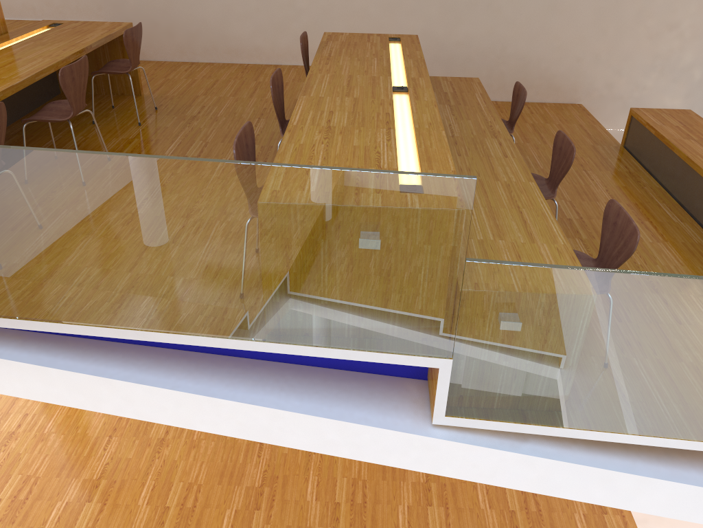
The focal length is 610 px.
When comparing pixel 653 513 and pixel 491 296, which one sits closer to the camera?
pixel 491 296

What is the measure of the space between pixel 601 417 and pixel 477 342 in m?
0.63

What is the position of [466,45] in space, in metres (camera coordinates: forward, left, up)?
(6.30, -1.19, 2.26)

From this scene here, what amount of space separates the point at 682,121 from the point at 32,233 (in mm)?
4894

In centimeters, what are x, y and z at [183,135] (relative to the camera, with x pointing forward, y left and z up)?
(455, 125, 96)

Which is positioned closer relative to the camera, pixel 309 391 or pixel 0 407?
pixel 309 391

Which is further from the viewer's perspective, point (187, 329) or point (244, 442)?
point (244, 442)

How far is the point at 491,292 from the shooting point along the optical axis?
2236 mm

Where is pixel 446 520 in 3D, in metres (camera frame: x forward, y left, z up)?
(4.81, -0.75, -2.02)

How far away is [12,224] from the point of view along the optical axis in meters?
2.33

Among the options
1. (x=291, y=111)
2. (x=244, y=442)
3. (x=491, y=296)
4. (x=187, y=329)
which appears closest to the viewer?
(x=491, y=296)

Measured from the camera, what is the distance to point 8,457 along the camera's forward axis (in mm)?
5429

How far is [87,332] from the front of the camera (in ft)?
8.42

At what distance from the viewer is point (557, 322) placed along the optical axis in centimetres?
227

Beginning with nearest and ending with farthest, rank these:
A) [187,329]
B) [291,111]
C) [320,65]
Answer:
[187,329], [320,65], [291,111]

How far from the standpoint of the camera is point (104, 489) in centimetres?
516

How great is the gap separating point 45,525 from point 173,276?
3662 millimetres

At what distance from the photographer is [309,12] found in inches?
244

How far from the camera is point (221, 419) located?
105 inches

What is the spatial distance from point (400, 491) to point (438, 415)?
2747mm

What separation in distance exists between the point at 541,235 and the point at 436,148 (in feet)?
1.97

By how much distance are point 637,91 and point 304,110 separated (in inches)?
189

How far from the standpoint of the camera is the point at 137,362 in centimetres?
273
